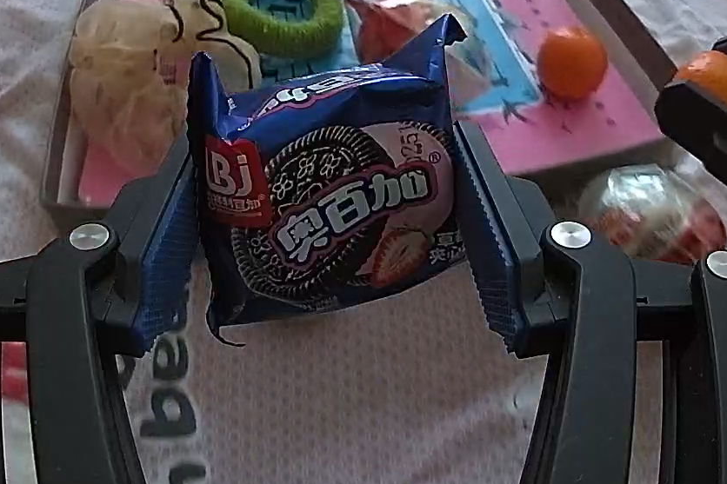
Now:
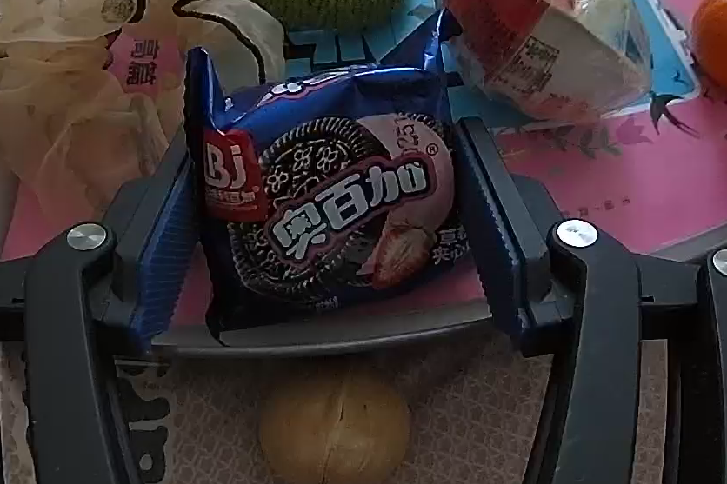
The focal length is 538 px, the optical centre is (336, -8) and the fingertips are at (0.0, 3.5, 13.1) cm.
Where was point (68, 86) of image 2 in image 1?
[128, 79]
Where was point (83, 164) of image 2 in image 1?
[139, 131]
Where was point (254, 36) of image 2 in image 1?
[248, 54]
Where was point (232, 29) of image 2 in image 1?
[235, 48]
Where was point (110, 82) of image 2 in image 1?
[156, 79]
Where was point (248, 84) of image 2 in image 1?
[243, 89]
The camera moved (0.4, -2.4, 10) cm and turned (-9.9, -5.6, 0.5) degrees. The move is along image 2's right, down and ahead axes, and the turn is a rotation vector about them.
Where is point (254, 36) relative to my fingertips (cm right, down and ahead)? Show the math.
Same point in image 1: (248, 54)
Lens distortion: small
Without the rotation = (248, 54) rotated by (9.9, 5.6, -0.5) degrees = (302, -39)
Shift in y = -39 - 36 = -75 px
Pixels from centre = -39 - (-8) = -31 px
Depth = (focal length * move down - pixels from centre * move ahead) / shift = (538 * (-2.4) - (-31) * 10) / (-75) = (-1291.2 - (-310)) / (-75) = -981.2 / (-75) = 13.1 cm
Right of the camera = (x - centre x) * depth / focal length = (254 - 336) * 13.1 / 538 = -2.0 cm
Down from the camera = (y - centre y) * depth / focal length = (36 - (-8)) * 13.1 / 538 = 1.1 cm
From the fingertips = (right, down, depth) - fingertips = (-2.0, 1.1, 13.1) - (0.0, 3.5, 13.1) = (-2.0, -2.4, 0.0) cm
Would the fingertips close on that exact spot? no
